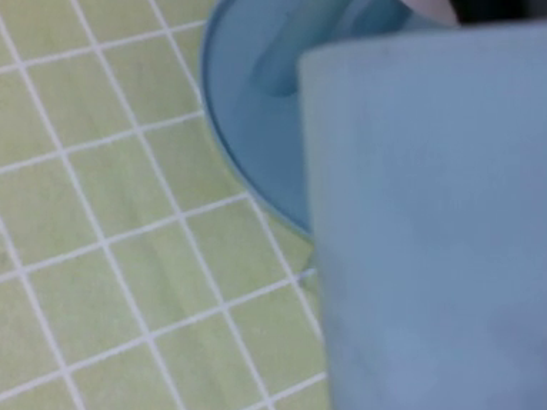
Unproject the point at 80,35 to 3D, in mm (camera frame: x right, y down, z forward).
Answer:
(-88, -77, 396)

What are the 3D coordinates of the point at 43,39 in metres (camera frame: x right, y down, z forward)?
(-0.103, -0.074, 0.388)

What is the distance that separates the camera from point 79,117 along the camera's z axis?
37.9 cm

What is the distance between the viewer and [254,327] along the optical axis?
36.9 cm

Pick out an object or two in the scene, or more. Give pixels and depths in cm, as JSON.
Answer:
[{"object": "cup", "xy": [496, 302], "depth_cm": 8.5}]

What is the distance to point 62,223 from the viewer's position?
0.36 meters

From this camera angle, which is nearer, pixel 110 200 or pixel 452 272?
pixel 452 272

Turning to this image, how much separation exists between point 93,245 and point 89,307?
28 mm

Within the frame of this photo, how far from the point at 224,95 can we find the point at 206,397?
14.1cm

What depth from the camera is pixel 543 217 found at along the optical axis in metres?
0.08

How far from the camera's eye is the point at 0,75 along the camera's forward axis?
374 millimetres

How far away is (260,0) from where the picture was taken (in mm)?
429

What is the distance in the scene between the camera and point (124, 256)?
0.36m

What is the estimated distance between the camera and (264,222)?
0.39 metres

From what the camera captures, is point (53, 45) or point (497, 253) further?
point (53, 45)

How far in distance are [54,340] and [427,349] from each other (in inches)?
10.68

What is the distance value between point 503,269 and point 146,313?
283 mm
